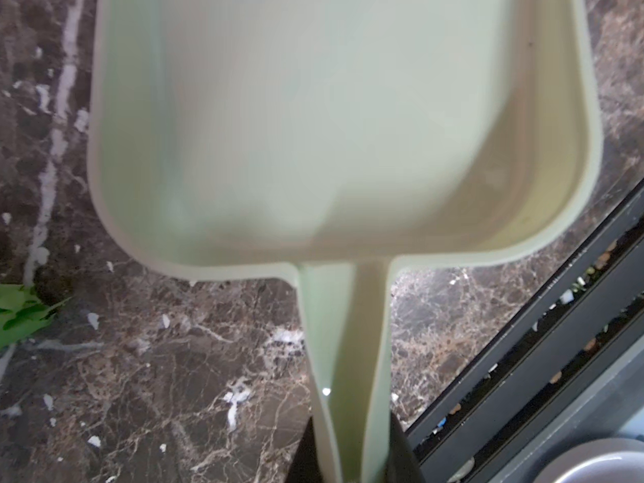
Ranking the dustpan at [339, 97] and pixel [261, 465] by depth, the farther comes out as pixel [261, 465].
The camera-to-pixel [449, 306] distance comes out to 168mm.
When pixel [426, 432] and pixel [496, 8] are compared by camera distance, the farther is pixel [426, 432].
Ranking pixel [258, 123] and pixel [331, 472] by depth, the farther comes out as pixel [258, 123].
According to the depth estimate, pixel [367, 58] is 100mm from the camera.
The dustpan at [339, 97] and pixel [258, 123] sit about 25mm from each other.
